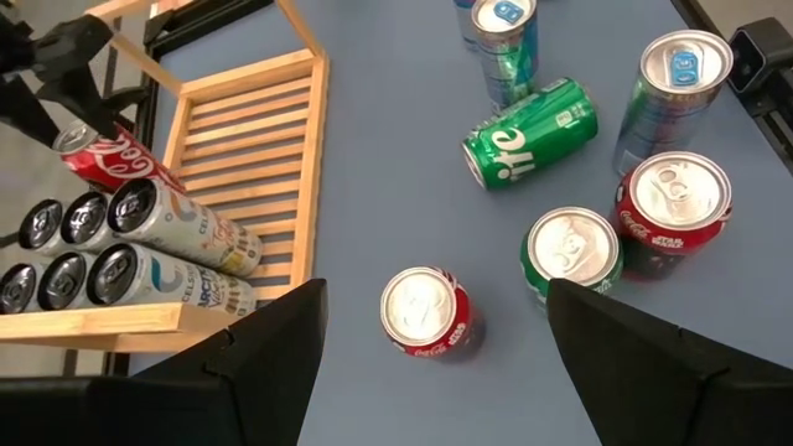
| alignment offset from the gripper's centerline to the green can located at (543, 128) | Right 0.119 m; up 0.015 m. |
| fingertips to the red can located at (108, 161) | 0.406 m. |
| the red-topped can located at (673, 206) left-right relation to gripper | Right. |
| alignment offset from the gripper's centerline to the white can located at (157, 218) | Left 0.223 m; down 0.057 m. |
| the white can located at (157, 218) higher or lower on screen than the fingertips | Higher. |
